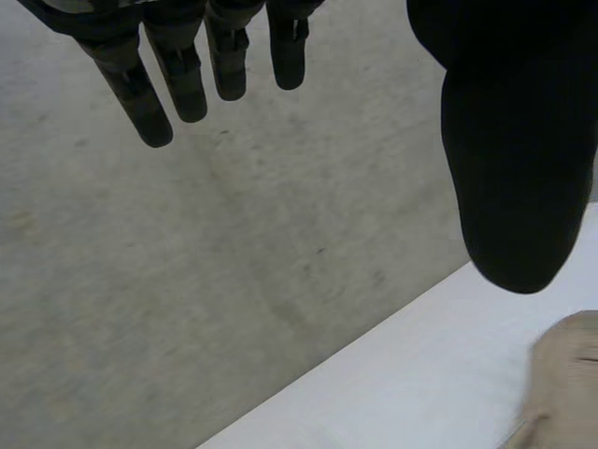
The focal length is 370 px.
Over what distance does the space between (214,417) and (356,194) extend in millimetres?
446

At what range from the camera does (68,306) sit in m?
0.520

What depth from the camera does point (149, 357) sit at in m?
0.544

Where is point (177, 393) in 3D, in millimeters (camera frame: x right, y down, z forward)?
(-185, 250, 549)

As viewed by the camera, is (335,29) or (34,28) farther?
(335,29)

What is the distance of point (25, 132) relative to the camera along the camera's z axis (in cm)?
53.2

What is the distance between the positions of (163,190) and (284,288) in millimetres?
254

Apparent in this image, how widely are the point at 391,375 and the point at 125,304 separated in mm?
392

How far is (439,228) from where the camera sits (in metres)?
0.737

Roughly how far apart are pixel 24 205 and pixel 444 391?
0.597m

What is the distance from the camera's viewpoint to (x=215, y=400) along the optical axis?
1.852 ft

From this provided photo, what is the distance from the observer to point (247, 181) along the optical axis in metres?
0.627

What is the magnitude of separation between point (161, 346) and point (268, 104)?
0.442m

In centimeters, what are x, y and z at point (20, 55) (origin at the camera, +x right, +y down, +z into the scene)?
(-41.7, -25.6, 54.2)

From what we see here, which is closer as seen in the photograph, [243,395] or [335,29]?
[243,395]

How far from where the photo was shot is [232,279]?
598 mm

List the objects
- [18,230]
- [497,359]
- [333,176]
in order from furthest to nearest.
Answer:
1. [333,176]
2. [18,230]
3. [497,359]

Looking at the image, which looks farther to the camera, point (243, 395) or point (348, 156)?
point (348, 156)

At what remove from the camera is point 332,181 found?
2.218 ft

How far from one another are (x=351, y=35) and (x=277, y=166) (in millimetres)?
326

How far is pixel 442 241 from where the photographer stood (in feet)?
2.410

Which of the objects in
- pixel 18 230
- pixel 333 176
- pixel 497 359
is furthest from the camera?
pixel 333 176

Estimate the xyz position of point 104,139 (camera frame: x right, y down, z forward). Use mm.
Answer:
(-303, -136, 564)
